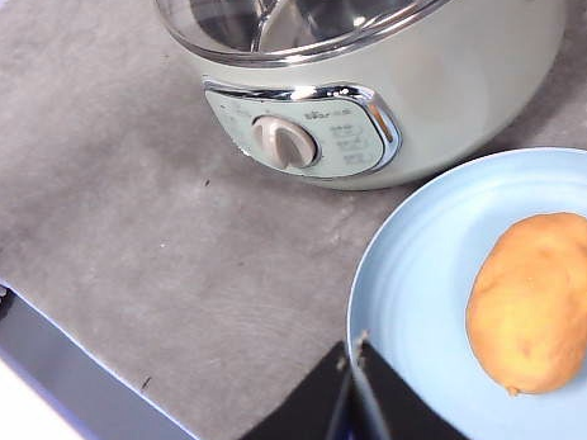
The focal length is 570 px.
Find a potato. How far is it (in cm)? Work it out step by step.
Location: (538, 291)
Endpoints: (507, 389), (565, 213)
Apparent span = √((565 − 507)² + (389 − 213)²) = 185 px
True span ≈ 9.2 cm
Depth = focal length × true span / apparent span = 570 × 9.2 / 185 = 28.3 cm
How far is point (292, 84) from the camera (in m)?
0.296
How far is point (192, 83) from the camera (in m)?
0.521
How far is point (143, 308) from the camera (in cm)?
41.8
